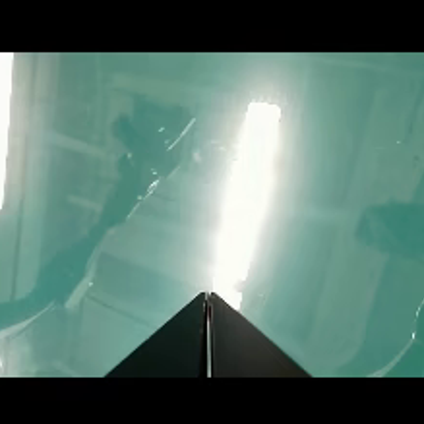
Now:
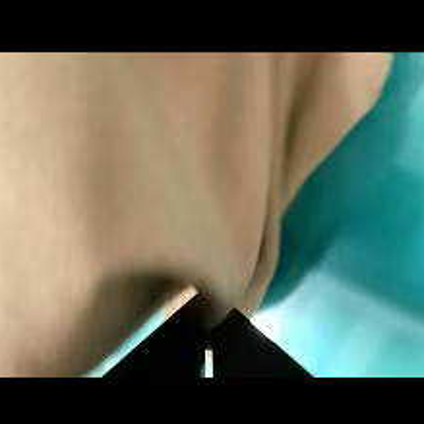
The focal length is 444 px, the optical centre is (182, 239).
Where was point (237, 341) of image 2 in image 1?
on the gripper
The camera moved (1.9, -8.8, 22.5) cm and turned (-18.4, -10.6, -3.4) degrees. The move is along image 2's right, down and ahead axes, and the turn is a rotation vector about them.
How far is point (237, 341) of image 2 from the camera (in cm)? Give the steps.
Same point in image 1: it moves with the camera, so can't triangulate
Estimated depth ≈ 12.3 cm
